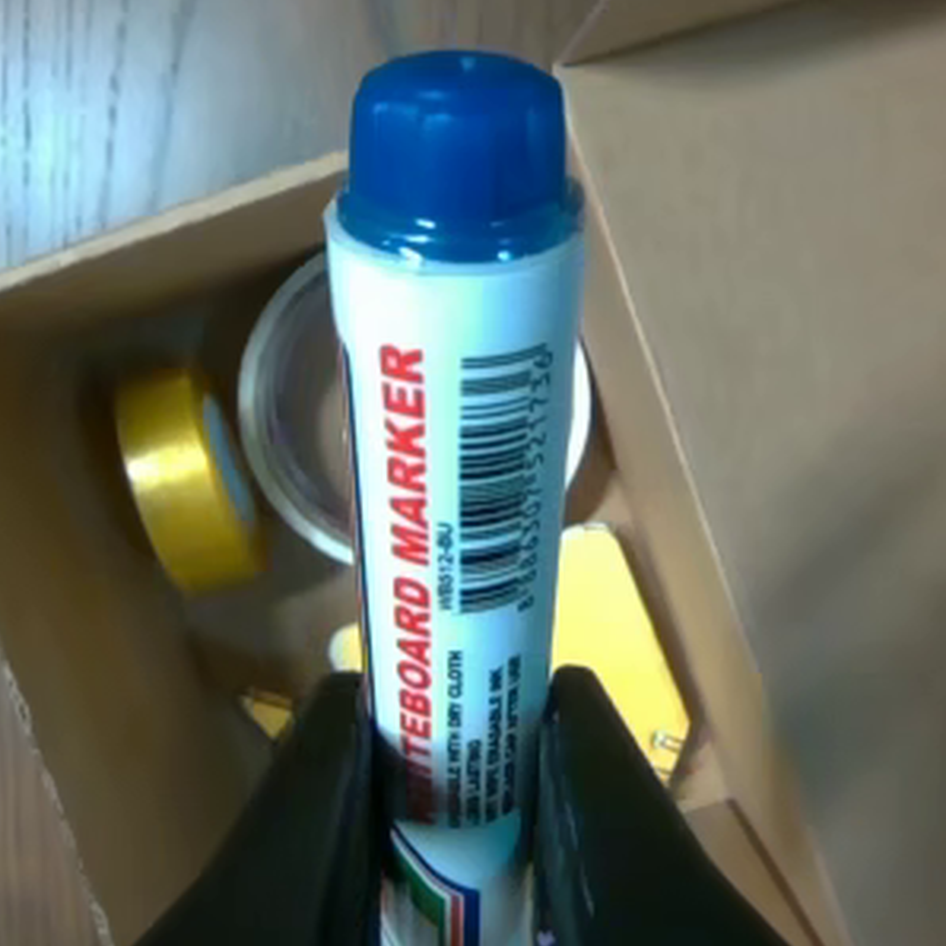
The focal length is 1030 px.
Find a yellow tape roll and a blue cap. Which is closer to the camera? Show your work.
Yellow tape roll: at (192, 493), depth: about 24.4 cm
Blue cap: at (461, 195), depth: about 5.6 cm
Depths: 5.6 < 24.4
Answer: blue cap
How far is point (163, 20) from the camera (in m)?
0.289
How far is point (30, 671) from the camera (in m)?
0.201
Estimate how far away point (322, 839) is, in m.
0.063
